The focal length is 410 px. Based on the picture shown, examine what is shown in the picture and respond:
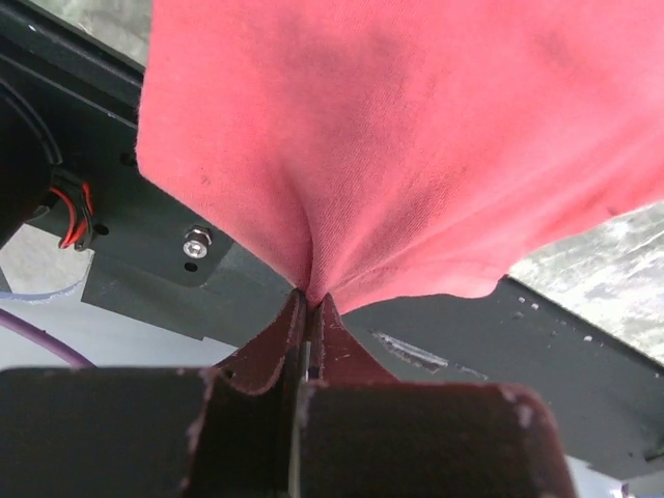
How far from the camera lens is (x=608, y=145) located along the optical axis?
146 millimetres

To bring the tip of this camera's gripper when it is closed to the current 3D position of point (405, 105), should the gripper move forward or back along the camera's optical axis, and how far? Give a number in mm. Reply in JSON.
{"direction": "back", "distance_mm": 19}

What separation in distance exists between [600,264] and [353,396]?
0.21 metres

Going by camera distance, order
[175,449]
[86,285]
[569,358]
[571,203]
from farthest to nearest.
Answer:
[569,358] → [86,285] → [571,203] → [175,449]

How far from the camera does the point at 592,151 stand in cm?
14.6

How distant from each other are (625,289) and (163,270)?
0.782 ft

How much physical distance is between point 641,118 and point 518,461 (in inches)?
6.30

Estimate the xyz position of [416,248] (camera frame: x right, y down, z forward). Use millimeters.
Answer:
(34, -1, 160)

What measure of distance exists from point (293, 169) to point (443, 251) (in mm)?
71

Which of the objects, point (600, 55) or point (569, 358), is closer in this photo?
point (600, 55)

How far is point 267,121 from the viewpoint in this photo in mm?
132

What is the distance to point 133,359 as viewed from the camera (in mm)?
248

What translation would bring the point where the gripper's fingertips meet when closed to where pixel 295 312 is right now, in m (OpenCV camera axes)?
(-0.004, 0.000, -0.032)

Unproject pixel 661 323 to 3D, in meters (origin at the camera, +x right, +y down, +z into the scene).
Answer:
(0.194, 0.042, 0.235)

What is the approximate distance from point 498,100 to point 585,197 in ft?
0.20

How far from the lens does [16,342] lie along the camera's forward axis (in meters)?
0.23

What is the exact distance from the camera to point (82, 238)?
0.18 meters

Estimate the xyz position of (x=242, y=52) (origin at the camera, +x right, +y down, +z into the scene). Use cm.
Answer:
(-2.6, -6.0, 12.1)

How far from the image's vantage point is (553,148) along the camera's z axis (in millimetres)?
141

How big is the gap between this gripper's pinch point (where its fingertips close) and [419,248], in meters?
0.05

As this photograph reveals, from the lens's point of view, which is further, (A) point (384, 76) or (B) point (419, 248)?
(B) point (419, 248)

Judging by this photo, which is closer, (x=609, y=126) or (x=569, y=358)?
(x=609, y=126)

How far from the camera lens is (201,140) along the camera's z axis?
13.3cm

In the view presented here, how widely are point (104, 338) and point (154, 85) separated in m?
0.17

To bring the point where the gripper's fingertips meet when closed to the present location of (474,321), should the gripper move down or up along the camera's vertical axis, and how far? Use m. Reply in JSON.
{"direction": "down", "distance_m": 0.021}

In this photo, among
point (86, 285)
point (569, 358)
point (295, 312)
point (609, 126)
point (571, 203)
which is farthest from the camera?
point (569, 358)

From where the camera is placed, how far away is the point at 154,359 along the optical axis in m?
0.25
